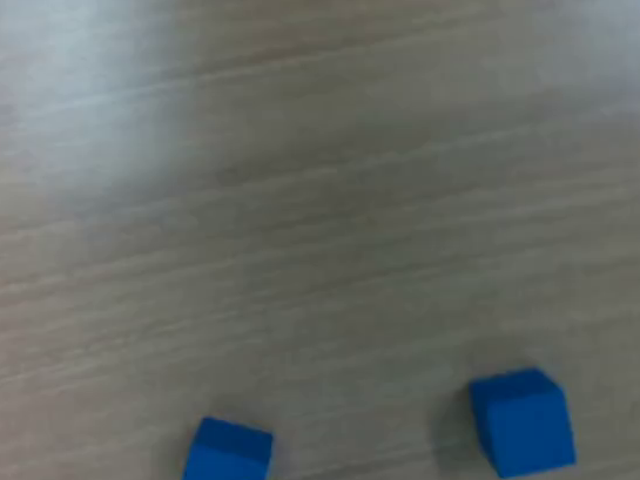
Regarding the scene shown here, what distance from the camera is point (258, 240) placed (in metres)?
0.242

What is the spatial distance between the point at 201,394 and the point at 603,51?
177 mm

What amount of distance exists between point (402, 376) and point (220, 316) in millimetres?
66

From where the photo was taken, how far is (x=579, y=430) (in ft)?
0.819

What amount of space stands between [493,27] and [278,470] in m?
0.166

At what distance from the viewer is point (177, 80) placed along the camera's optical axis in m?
0.236

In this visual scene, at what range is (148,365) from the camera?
24.6 centimetres

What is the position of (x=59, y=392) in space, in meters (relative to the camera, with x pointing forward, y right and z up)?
(0.247, -0.088, -0.052)

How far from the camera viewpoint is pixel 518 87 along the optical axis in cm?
23.7

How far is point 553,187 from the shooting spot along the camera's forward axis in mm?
241

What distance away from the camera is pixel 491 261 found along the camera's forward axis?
24.3 centimetres

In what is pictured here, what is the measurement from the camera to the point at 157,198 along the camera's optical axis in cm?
24.0

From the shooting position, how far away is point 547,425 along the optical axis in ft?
0.738

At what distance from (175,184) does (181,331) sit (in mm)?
50

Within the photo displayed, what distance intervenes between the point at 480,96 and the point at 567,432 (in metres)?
0.112

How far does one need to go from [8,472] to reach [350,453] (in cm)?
11.8

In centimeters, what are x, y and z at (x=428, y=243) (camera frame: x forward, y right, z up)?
(24.2, 3.7, -0.1)

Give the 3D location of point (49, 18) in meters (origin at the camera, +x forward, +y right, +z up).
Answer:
(0.234, -0.086, 0.071)
